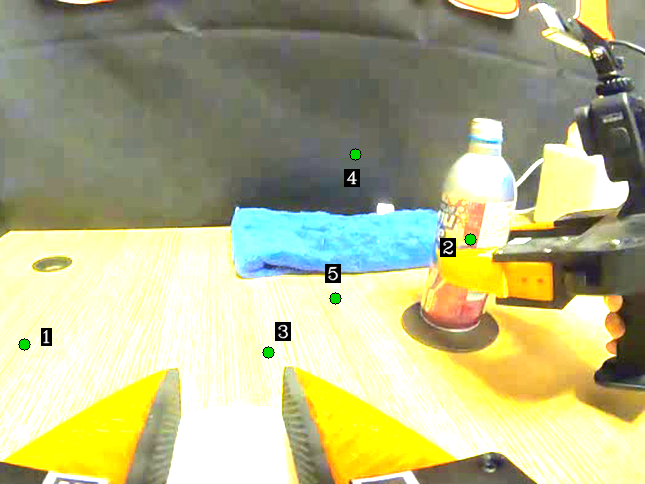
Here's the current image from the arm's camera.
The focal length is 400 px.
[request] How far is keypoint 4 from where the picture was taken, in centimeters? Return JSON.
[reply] {"value_cm": 59}
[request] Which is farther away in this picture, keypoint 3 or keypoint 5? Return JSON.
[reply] {"value": "keypoint 5"}
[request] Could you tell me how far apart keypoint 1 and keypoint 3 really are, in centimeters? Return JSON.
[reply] {"value_cm": 22}
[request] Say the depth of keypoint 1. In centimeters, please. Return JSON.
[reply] {"value_cm": 27}
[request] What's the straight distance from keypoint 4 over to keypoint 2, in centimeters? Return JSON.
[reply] {"value_cm": 34}
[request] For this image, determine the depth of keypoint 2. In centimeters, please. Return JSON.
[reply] {"value_cm": 29}
